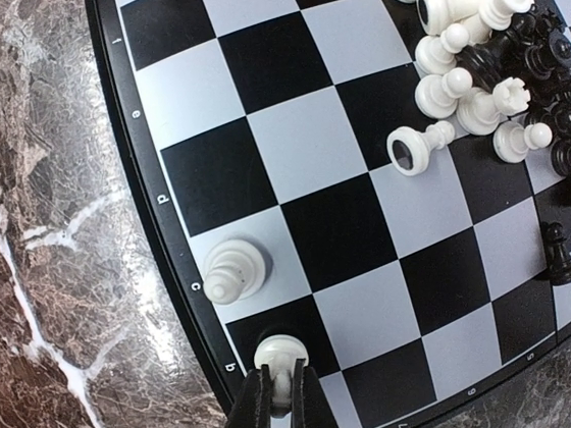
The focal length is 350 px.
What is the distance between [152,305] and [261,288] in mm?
49

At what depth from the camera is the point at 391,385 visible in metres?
0.117

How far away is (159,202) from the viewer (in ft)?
0.368

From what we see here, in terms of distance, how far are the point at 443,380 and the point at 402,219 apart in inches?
2.64

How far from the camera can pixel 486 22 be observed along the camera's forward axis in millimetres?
88

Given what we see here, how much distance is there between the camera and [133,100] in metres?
0.111

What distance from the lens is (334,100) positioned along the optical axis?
4.43 inches

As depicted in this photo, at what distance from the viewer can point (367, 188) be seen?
0.114m

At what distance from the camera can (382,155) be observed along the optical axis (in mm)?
113

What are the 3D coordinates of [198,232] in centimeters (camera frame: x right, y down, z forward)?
(-2.9, 0.6, 11.3)

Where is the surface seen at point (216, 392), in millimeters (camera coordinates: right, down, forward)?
(-25, 66, 116)

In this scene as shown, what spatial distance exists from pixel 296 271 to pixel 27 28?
0.175 m

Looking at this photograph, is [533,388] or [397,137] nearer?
[397,137]

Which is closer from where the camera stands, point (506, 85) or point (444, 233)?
point (506, 85)

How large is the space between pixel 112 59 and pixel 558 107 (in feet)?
0.549

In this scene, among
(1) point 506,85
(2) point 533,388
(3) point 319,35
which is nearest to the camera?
(1) point 506,85

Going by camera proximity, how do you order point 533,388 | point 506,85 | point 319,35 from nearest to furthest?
point 506,85
point 319,35
point 533,388

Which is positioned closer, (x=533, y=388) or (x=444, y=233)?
(x=444, y=233)

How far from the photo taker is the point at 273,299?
0.375ft

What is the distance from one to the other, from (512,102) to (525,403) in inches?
6.04

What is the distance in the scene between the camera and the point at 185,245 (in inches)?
4.45

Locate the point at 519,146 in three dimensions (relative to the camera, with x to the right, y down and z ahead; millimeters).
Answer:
(84, -24, 105)

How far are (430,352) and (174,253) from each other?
99 mm
